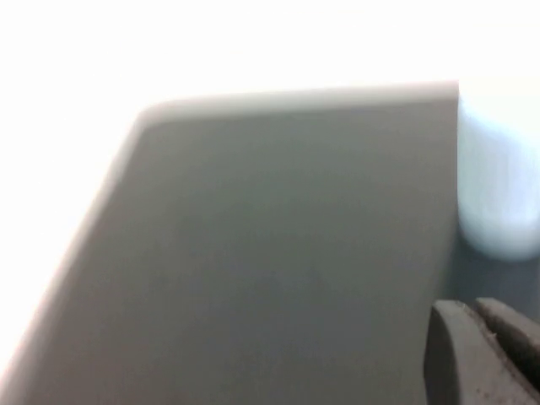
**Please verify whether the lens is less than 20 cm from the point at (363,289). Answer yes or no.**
No

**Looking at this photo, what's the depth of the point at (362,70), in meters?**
0.602 m

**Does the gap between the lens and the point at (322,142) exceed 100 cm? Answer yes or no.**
No

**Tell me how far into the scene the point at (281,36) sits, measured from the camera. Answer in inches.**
22.8 in

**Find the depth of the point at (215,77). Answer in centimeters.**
60.0 cm

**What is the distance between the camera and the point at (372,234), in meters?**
0.407 m

